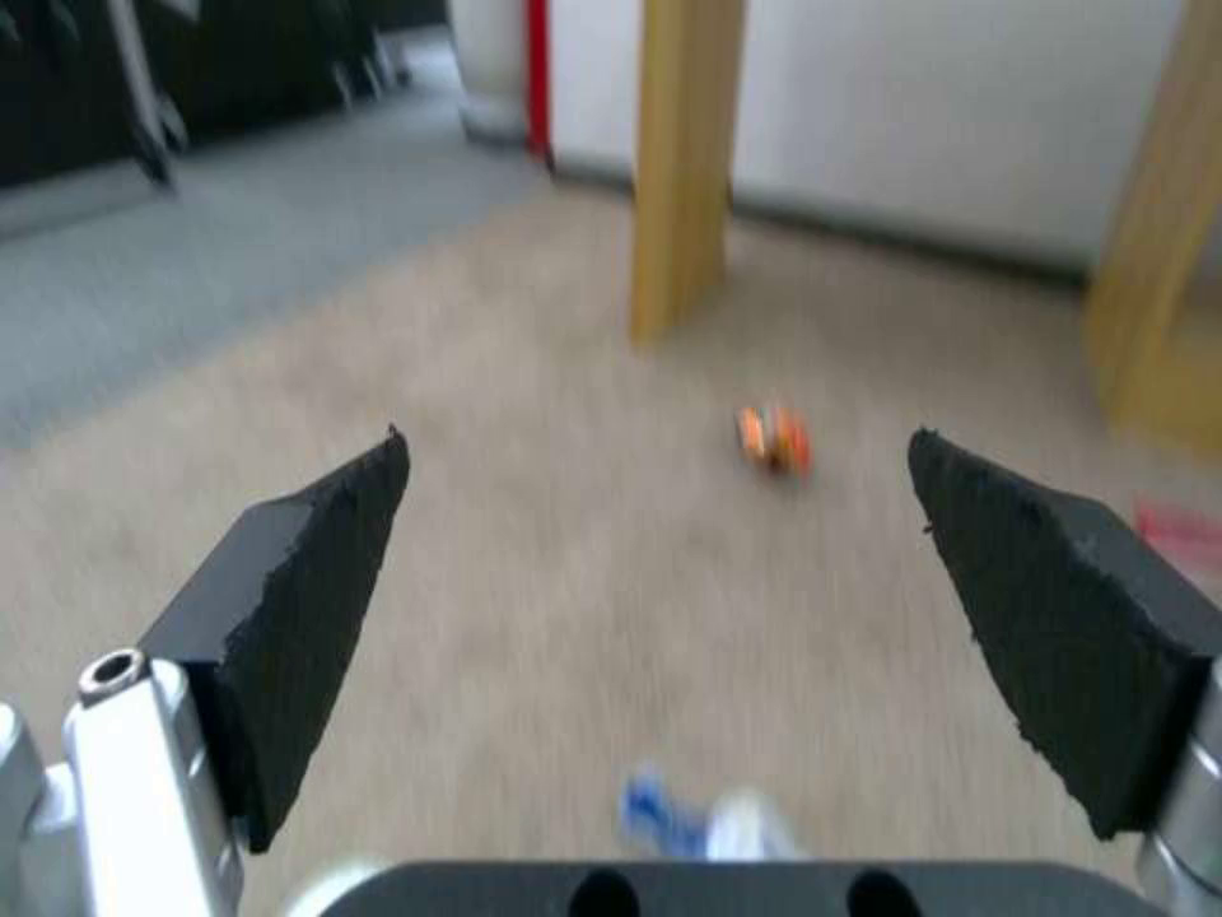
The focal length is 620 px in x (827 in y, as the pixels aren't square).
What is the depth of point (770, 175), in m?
1.384
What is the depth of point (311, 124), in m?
1.985
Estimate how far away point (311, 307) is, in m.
1.037
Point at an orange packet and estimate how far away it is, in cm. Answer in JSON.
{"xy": [774, 438], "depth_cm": 70.9}
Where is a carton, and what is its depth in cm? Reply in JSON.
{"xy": [694, 820], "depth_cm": 43.1}
